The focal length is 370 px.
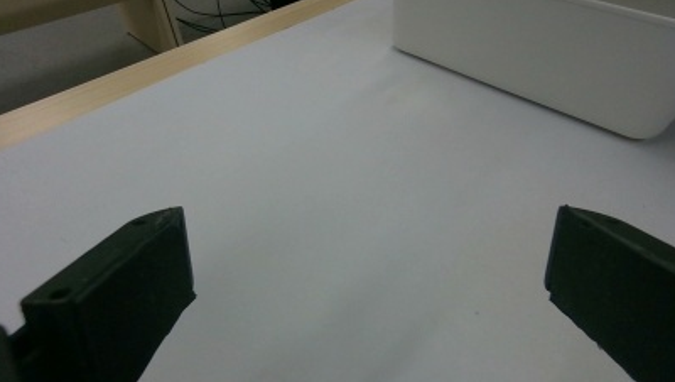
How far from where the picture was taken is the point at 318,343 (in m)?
0.196

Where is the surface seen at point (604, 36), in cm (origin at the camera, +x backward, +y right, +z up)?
(-27.1, 20.0, 11.6)

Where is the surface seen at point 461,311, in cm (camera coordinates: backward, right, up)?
(-20.9, 7.1, -6.9)

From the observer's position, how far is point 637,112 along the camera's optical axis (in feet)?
0.937

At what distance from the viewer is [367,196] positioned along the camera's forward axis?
0.268 meters

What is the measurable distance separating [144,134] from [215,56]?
169 mm

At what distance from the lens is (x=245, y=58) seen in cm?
41.0

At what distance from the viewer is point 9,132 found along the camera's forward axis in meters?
0.347

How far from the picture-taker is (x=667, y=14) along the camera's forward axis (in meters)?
0.287

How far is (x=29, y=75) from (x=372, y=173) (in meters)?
2.100

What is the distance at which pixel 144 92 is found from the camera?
36.2cm

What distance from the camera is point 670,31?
246 mm

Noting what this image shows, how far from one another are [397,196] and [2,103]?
195.7 centimetres

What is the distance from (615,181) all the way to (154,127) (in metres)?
0.381

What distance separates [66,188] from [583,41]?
1.347 ft

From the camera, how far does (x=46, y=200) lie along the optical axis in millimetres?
266

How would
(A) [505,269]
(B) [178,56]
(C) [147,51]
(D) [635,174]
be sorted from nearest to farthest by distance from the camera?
(A) [505,269], (D) [635,174], (B) [178,56], (C) [147,51]

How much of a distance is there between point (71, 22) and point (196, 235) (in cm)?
251.0

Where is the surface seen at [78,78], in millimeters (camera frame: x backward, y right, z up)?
(-1679, -1191, 516)

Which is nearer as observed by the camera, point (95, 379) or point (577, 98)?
point (95, 379)

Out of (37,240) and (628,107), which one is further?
(628,107)

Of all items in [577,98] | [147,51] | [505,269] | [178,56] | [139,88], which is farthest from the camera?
[147,51]
